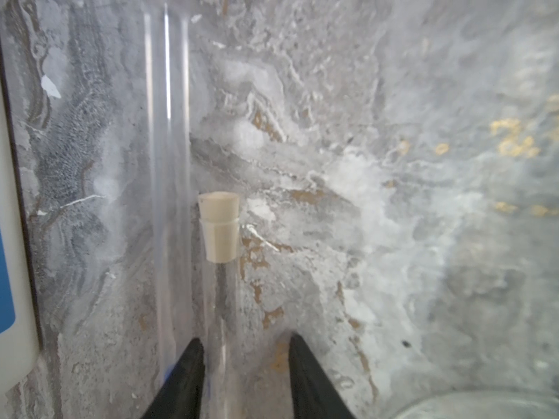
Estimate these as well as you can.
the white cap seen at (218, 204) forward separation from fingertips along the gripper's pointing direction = 2.2 cm.
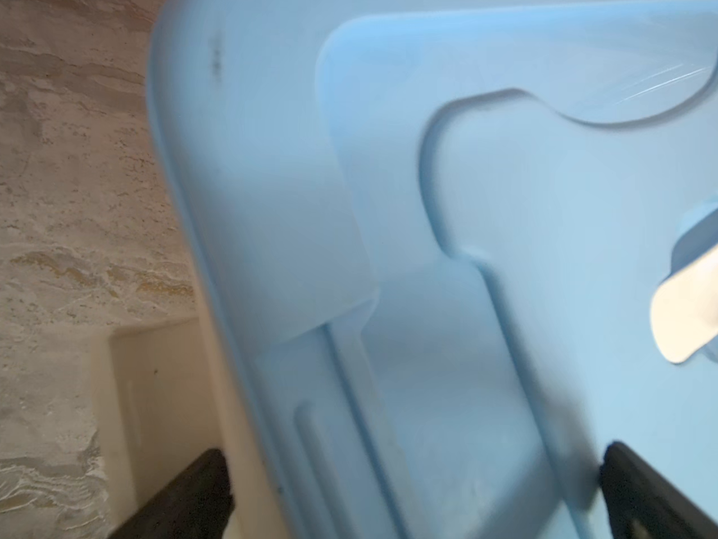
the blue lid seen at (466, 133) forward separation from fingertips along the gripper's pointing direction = 3.4 cm.
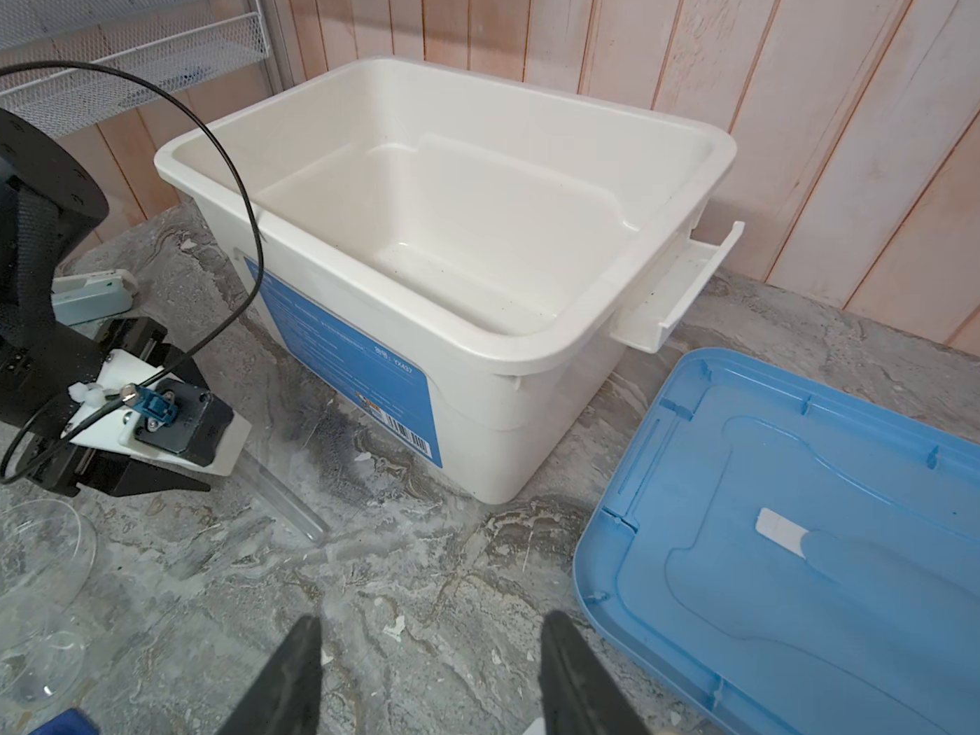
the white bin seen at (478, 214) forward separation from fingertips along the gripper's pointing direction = 39.2 cm.
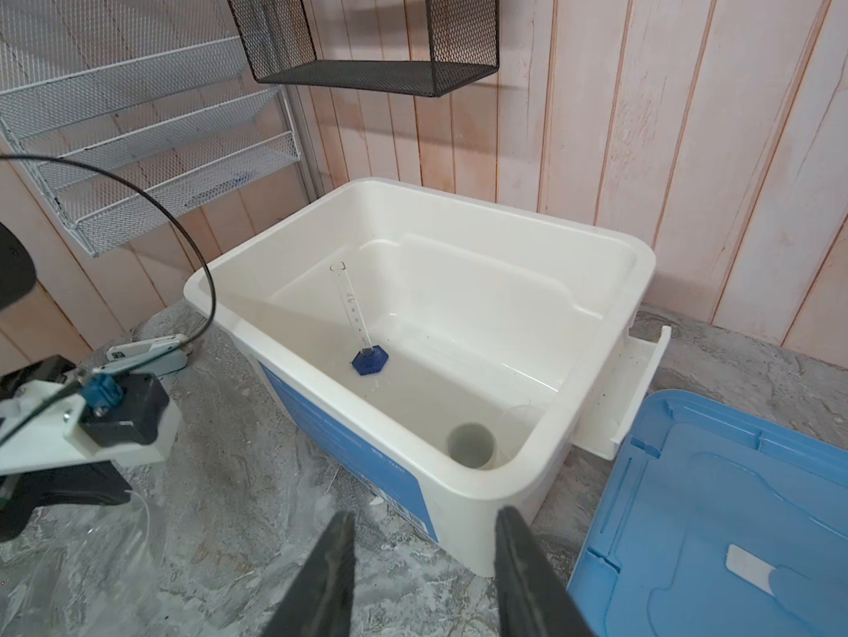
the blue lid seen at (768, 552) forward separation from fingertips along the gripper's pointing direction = 12.2 cm.
